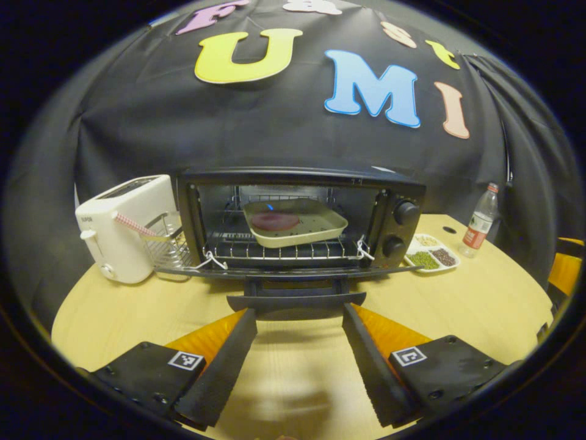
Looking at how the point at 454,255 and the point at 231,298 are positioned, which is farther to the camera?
the point at 454,255

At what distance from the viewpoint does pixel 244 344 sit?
0.343 feet

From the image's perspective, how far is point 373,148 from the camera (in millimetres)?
554

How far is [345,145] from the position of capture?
546 millimetres

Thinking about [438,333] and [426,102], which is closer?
[438,333]

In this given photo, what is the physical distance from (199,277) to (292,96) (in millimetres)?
572

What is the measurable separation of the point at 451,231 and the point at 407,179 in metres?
0.471

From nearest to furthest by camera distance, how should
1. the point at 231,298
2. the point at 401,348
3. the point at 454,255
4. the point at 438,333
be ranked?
the point at 401,348 < the point at 231,298 < the point at 438,333 < the point at 454,255

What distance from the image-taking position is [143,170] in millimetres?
490

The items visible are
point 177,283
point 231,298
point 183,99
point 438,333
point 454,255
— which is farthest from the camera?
point 183,99

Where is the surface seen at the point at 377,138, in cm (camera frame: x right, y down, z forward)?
(27.3, -30.1, 54.0)

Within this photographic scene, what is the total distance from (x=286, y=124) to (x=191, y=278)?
50.2cm

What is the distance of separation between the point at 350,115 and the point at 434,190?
1.558 feet

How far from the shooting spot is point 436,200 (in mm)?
650

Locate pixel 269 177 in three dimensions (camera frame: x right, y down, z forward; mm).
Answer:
(-27, -56, 222)

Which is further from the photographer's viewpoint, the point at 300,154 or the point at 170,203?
the point at 300,154

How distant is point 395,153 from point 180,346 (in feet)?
2.373

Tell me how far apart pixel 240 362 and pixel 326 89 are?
2.225 feet

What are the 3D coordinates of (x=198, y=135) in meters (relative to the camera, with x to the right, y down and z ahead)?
(-0.278, -0.283, 0.479)

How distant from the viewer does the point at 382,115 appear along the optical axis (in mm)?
505

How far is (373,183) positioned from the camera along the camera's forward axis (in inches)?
9.15

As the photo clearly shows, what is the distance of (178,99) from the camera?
41.1 centimetres

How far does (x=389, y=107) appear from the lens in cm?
49.4
